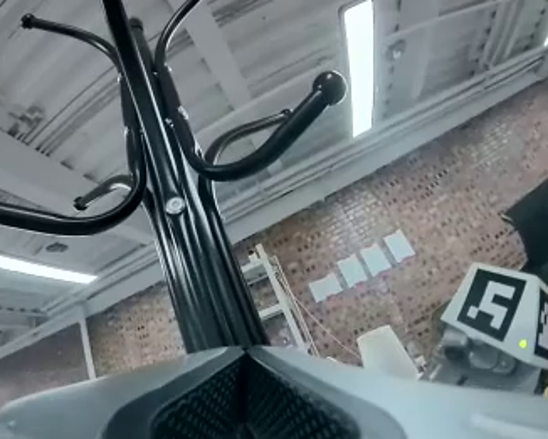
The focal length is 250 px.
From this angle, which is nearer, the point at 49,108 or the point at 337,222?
the point at 49,108

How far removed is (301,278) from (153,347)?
6.962 feet

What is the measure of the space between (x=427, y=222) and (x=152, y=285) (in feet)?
11.561

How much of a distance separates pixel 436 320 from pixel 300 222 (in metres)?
1.840

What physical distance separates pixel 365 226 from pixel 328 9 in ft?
7.062

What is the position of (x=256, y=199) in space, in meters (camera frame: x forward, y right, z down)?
(2.901, -0.199, -0.232)

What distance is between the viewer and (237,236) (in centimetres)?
307.0

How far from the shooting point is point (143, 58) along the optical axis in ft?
0.816

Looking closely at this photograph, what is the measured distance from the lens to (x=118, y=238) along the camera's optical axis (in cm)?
273.6

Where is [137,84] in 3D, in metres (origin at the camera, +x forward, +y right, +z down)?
(0.146, -0.092, -0.094)

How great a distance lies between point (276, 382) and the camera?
83 millimetres

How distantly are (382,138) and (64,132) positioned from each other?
3.105m

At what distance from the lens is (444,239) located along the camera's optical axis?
260.7cm

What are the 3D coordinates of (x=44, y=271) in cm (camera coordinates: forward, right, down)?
(178.3, -212.8, 49.8)

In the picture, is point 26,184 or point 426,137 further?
point 426,137

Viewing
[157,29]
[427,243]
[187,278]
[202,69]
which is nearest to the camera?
[187,278]

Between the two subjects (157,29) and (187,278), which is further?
(157,29)

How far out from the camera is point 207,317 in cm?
13.4

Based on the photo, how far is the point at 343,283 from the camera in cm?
270.8

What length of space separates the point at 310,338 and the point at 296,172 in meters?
1.800

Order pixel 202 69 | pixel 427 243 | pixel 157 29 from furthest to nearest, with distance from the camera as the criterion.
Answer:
pixel 427 243, pixel 202 69, pixel 157 29

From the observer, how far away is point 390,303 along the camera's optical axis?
253.9 centimetres

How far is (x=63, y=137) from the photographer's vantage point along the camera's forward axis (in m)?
1.496
